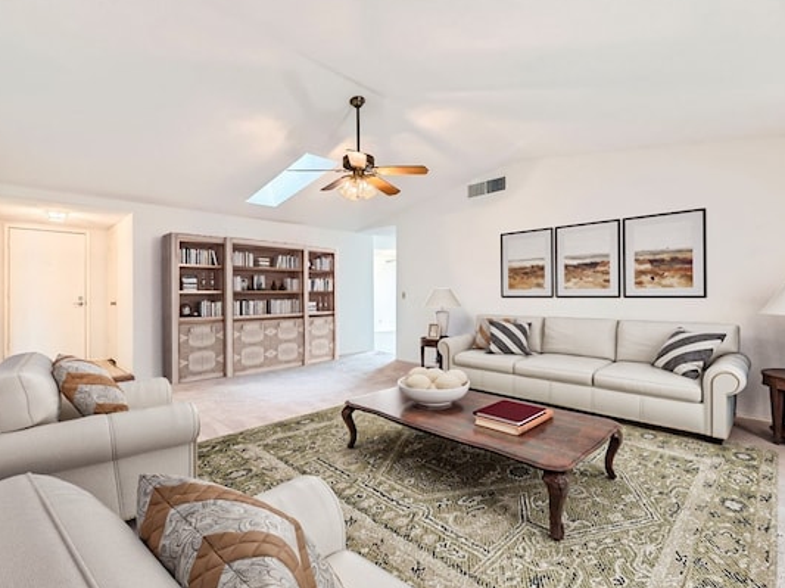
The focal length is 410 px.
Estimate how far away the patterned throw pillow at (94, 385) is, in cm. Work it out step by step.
Opposite edges: (60, 356), (111, 413)
Real size ≈ 36.7 cm
Size in the image = sqrt((111 - 60)^2 + (413 - 356)^2) = 76 px
Depth = focal length * real size / size in the image = 410 * 36.7 / 76 = 198.0 cm
